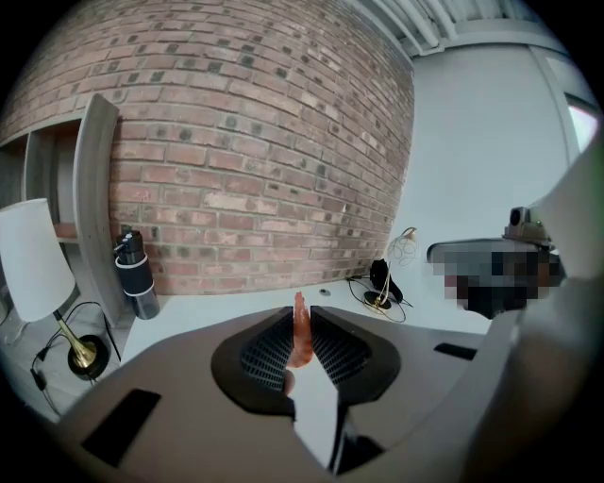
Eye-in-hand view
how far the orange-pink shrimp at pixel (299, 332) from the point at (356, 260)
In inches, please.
~30.8 in
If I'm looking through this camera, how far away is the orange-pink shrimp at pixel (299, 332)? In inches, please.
~3.9 in
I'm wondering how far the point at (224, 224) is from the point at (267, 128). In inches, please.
~12.6 in
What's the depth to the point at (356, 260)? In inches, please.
~31.7 in
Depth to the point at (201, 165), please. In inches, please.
~12.5 in
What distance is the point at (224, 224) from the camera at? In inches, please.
~15.9 in
